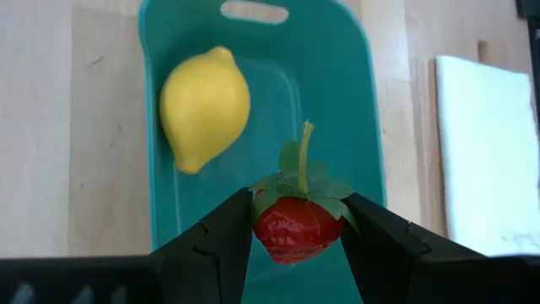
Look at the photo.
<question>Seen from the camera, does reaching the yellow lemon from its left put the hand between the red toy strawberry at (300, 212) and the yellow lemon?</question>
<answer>No.</answer>
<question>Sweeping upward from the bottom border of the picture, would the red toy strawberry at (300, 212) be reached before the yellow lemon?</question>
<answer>Yes.</answer>
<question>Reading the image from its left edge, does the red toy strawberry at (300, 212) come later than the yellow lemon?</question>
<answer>Yes.</answer>
